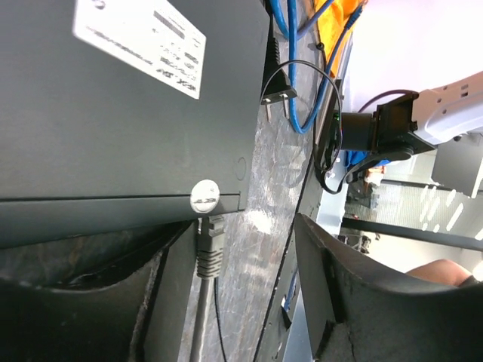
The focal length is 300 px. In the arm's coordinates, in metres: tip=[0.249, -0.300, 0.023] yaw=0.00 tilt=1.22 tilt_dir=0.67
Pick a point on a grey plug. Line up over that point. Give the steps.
Grey plug: pixel (210, 245)
Spot straight below the gripper: (242, 219)
Gap right in the image ≈ -0.018 m
Gap up in the image ≈ -0.008 m
Image right, in the arm's axes = (cos(yaw), sin(yaw)) = (cos(0.00), sin(0.00)) = (1.000, 0.000)
Image up, in the arm's axes = (-sin(yaw), cos(yaw)) = (0.000, 1.000)
Move = gap right · image right + gap up · image up = -0.018 · (1.000, 0.000) + (-0.008) · (0.000, 1.000) = (-0.018, -0.008) m
Goal = tip + move = (0.249, -0.300) + (-0.018, -0.008) = (0.231, -0.308) m
Distance to move = √((-0.018)² + (-0.008)²) = 0.01970 m
Lined up before moving (within 0.02 m)? 0.01970 < 0.02, so yes
